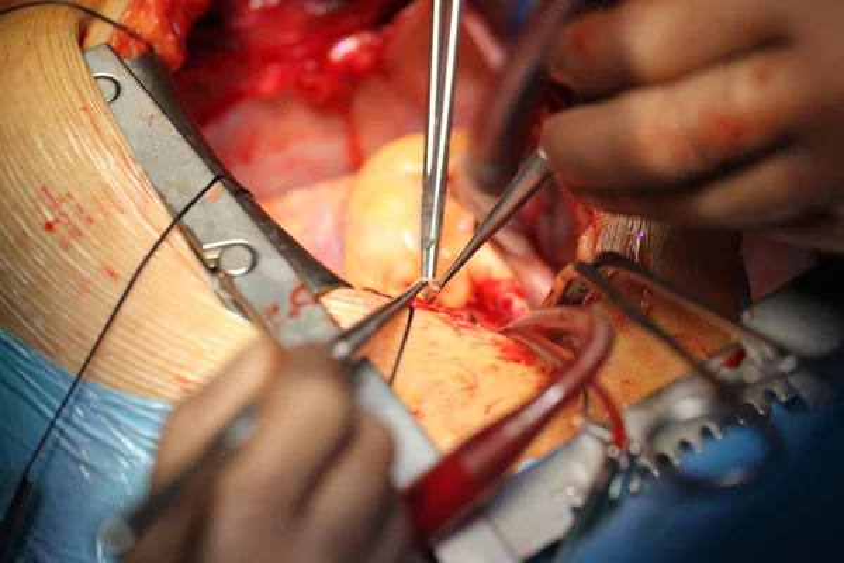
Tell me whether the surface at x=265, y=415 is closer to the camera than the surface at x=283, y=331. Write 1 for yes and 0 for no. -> 1
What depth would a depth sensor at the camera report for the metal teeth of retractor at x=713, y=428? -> 0.448 metres
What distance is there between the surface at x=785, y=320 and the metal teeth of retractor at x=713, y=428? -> 0.063 metres
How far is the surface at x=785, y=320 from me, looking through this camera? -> 0.477 metres
